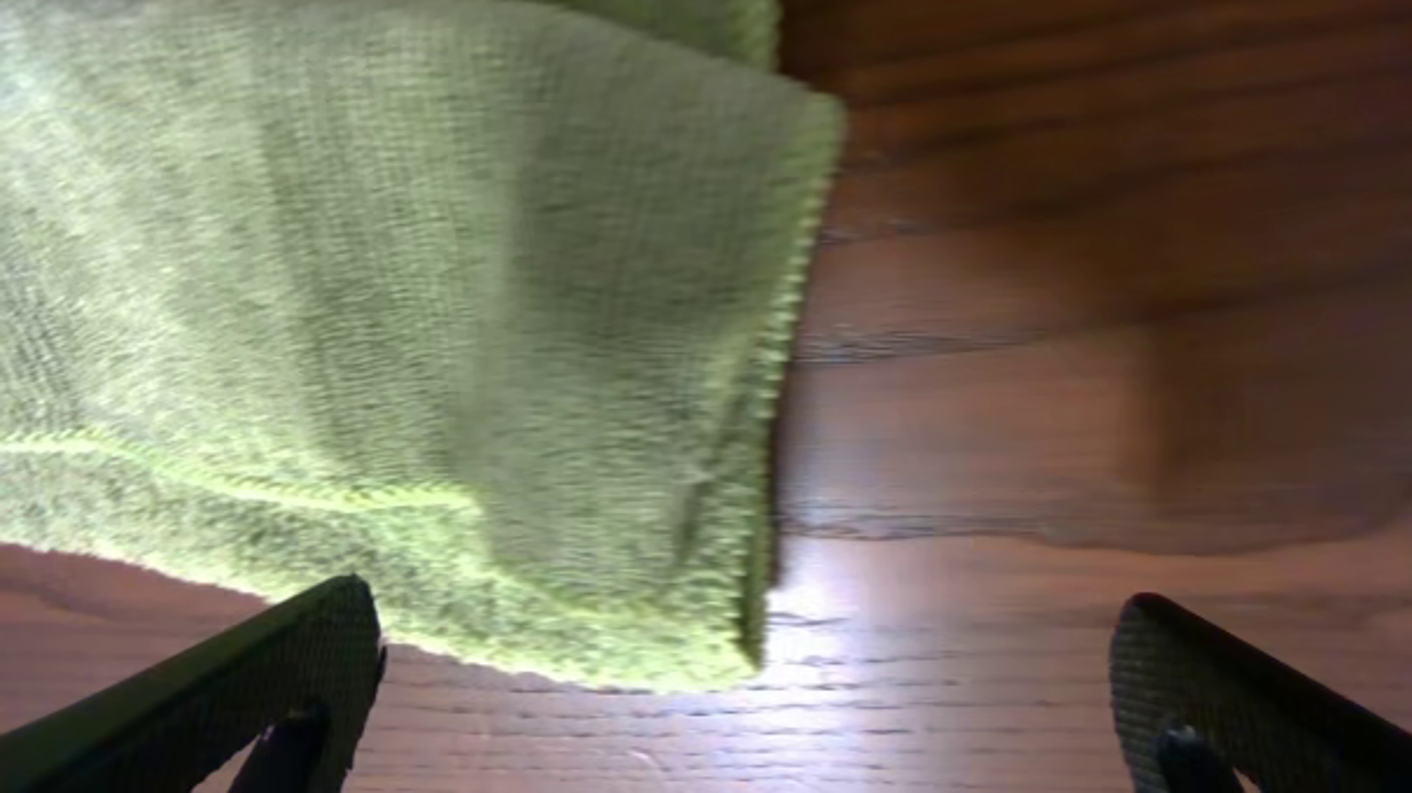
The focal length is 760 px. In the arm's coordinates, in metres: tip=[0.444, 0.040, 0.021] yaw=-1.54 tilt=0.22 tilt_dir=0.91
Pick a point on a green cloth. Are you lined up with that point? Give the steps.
Green cloth: pixel (407, 220)
Spot straight below the gripper: (766, 551)
Gap right in the image ≈ -0.052 m
Gap up in the image ≈ 0.050 m
Image right, in the arm's axes = (cos(yaw), sin(yaw)) = (cos(-1.54), sin(-1.54)) = (0.031, -1.000)
Image up, in the arm's axes = (-sin(yaw), cos(yaw)) = (1.000, 0.031)
Move = gap right · image right + gap up · image up = -0.052 · (0.031, -1.000) + 0.050 · (1.000, 0.031) = (0.048, 0.054) m
Goal = tip + move = (0.444, 0.040) + (0.048, 0.054) = (0.492, 0.094) m
Distance to move = √(0.048² + 0.054²) = 0.072 m
Lined up (within 0.02 m)? 0.072 ≥ 0.02, so no
